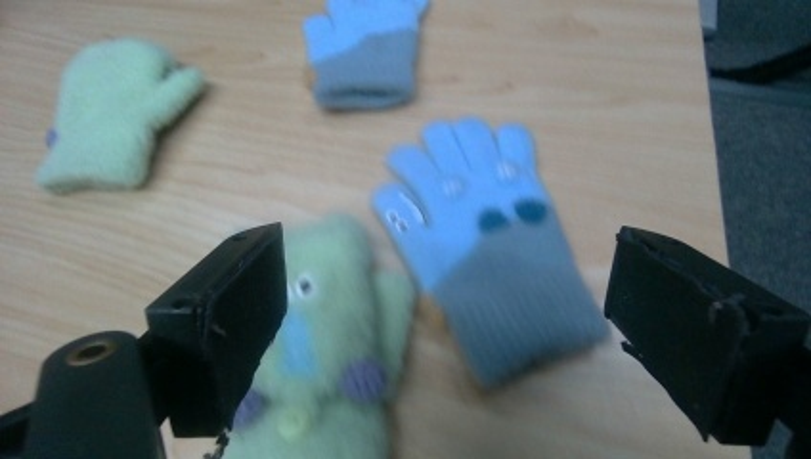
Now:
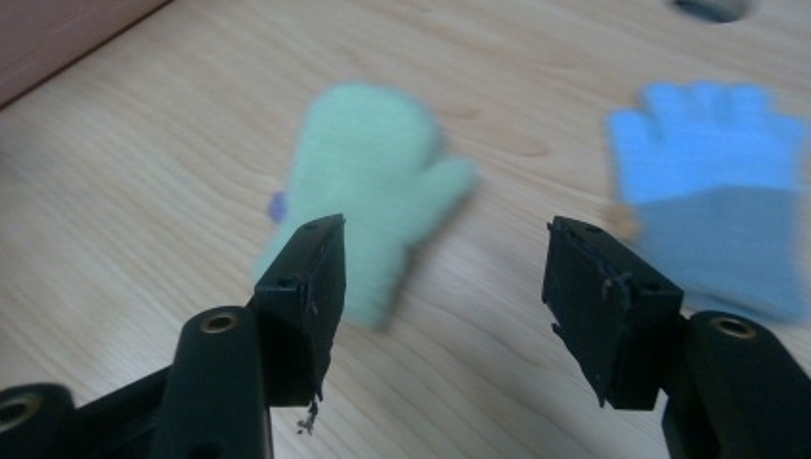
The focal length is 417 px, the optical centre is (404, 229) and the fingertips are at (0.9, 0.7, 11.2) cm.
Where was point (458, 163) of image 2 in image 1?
[187, 70]
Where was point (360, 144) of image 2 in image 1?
[107, 76]
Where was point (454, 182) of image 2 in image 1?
[185, 82]
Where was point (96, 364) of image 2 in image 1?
out of view
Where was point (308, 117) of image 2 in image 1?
[66, 73]
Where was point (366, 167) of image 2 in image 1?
[114, 89]
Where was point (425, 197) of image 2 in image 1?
[162, 95]
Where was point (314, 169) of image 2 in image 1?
[75, 103]
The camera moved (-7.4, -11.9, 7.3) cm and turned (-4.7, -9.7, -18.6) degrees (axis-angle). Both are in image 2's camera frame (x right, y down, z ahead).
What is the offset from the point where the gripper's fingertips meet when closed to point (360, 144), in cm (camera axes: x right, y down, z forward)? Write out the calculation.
Match in image 1: (107, 76)
Lens distortion: small
With the camera's turn undone = (107, 76) rotated by (4.7, 9.7, 18.6) degrees = (256, -21)
Parallax in y = -21 − 144 = -165 px
Pixels from centre = -21 − 229 = -250 px
Depth = (focal length × move down − pixels from centre × move ahead) ÷ parallax = (417 × (-11.9) − (-250) × 7.3) ÷ (-165) = (-4962.3 − (-1825)) ÷ (-165) = -3137.3 ÷ (-165) = 19.0 cm
Right of the camera = (x − centre x) × depth ÷ focal length = (360 − 404) × 19.0 ÷ 417 = -2.0 cm
Down from the camera = (y − centre y) × depth ÷ focal length = (144 − 229) × 19.0 ÷ 417 = -3.9 cm
Offset = (right, down, depth) − fingertips = (-2.0, -3.9, 19.0) − (0.9, 0.7, 11.2) = (-2.9, -4.6, 7.8) cm
Between the fingers? no
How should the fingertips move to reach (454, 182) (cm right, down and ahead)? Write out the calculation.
Match in image 1: (185, 82)
Lens distortion: small
With the camera's turn undone = (185, 82) rotated by (4.7, 9.7, 18.6) degrees = (322, 3)
Parallax in y = 3 − 182 = -179 px
Pixels from centre = 3 − 229 = -226 px
Depth = (focal length × move down − pixels from centre × move ahead) ÷ parallax = (417 × (-11.9) − (-226) × 7.3) ÷ (-179) = (-4962.3 − (-1649.8)) ÷ (-179) = -3312.5 ÷ (-179) = 18.5 cm
Right of the camera = (x − centre x) × depth ÷ focal length = (454 − 404) × 18.5 ÷ 417 = 2.2 cm
Down from the camera = (y − centre y) × depth ÷ focal length = (182 − 229) × 18.5 ÷ 417 = -2.1 cm
Offset = (right, down, depth) − fingertips = (2.2, -2.1, 18.5) − (0.9, 0.7, 11.2) = (1.3, -2.8, 7.3) cm
Between the fingers? no
